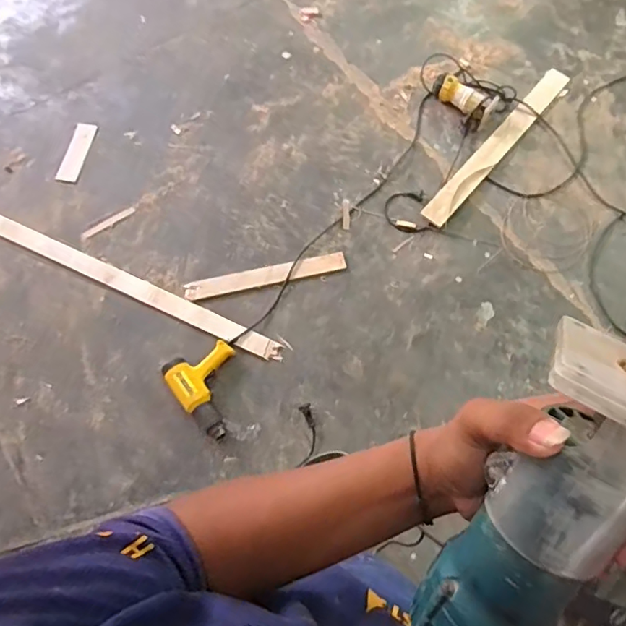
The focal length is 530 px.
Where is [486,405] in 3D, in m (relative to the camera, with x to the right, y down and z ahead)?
(0.092, 0.049, 0.269)

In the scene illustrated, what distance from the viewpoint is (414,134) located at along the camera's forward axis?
179.8cm

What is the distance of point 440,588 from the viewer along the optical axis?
0.29 m

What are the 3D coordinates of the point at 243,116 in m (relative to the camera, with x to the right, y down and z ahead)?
(-0.226, -0.670, 1.874)

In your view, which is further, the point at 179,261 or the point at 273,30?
the point at 273,30

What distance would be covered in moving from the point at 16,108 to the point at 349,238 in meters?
1.24

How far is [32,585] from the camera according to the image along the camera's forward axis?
0.24 metres

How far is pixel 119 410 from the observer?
147.7 cm

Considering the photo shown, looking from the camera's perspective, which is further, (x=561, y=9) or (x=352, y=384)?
(x=561, y=9)

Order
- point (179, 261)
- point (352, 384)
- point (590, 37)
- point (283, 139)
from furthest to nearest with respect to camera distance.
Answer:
1. point (590, 37)
2. point (283, 139)
3. point (179, 261)
4. point (352, 384)

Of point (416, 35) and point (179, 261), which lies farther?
point (416, 35)

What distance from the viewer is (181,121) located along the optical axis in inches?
73.62

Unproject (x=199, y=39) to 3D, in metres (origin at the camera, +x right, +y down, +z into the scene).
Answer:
(-0.409, -1.019, 2.075)

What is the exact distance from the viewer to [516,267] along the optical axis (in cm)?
155.3

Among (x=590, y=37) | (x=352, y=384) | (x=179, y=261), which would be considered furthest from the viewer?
(x=590, y=37)

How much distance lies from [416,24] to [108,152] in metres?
1.22

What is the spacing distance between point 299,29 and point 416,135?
2.200ft

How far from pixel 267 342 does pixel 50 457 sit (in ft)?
2.08

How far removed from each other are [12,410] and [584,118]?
2.04 metres

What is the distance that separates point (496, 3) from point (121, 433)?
6.818 feet

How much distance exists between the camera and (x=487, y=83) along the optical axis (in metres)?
1.89

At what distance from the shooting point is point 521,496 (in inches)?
10.22

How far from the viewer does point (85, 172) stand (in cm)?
180.1
